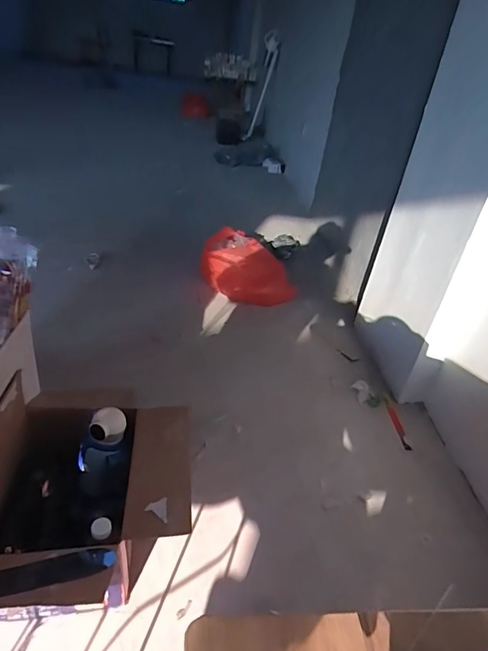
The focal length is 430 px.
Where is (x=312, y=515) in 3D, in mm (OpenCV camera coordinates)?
(167, 464, 1060)

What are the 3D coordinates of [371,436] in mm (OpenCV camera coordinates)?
(368, 322, 1251)

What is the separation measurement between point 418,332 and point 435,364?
0.113 metres

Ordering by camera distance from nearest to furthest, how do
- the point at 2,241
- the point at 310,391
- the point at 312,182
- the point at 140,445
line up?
the point at 2,241 < the point at 140,445 < the point at 310,391 < the point at 312,182

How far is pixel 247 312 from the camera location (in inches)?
69.29

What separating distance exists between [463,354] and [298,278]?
3.035ft

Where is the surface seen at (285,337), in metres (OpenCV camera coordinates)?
(0.153, 0.044, 1.599)

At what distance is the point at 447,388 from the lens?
1282 millimetres

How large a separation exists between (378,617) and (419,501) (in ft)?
2.668

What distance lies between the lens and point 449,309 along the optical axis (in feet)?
3.935

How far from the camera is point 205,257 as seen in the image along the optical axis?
170.1 centimetres

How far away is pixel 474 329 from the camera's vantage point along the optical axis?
3.938ft

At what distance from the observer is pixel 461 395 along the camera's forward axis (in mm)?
1229

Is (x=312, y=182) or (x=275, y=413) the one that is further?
(x=312, y=182)

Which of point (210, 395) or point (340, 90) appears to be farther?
point (340, 90)

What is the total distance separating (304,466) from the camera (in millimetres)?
1146

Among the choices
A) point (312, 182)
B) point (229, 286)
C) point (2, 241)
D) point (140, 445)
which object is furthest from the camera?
point (312, 182)

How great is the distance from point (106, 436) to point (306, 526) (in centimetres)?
53.6

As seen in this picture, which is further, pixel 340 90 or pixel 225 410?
pixel 340 90

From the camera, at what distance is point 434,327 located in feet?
4.058

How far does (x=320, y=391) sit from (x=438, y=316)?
0.412 meters

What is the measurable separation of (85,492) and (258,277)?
1.084 metres

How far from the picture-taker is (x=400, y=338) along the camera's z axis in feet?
4.643
